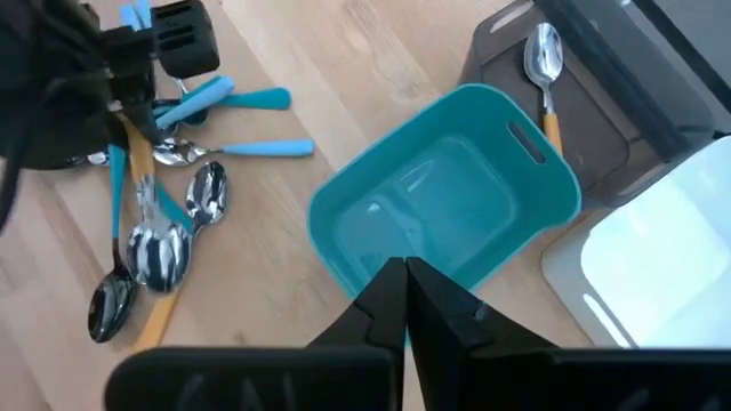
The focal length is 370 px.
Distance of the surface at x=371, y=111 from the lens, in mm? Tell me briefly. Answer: 388 mm or so.
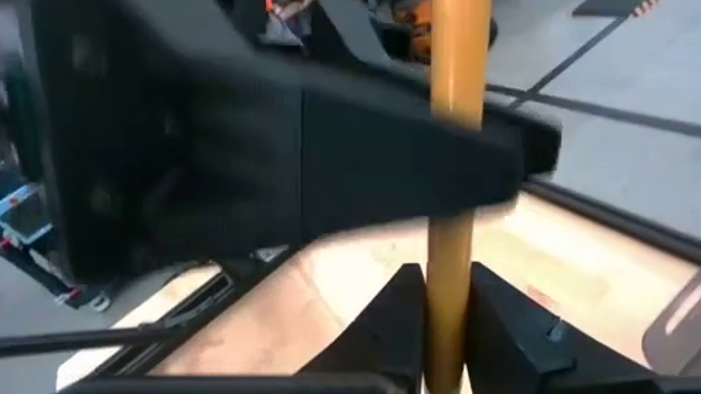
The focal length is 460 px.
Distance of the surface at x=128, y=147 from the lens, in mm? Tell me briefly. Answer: 89 mm or so.
